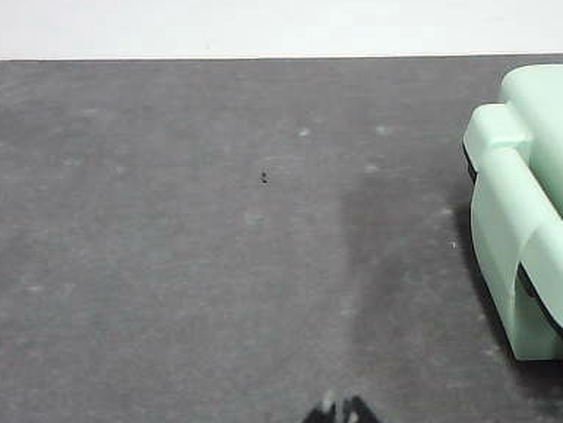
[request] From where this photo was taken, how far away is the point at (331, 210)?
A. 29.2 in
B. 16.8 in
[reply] B
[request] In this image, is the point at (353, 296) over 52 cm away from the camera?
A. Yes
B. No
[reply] B
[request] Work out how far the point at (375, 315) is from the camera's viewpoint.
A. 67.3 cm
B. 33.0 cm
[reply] B
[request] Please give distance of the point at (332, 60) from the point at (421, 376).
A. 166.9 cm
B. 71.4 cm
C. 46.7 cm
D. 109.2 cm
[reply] C
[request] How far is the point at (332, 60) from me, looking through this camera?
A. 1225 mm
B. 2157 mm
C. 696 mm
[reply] C
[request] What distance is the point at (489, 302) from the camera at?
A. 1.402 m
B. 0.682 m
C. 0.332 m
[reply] C
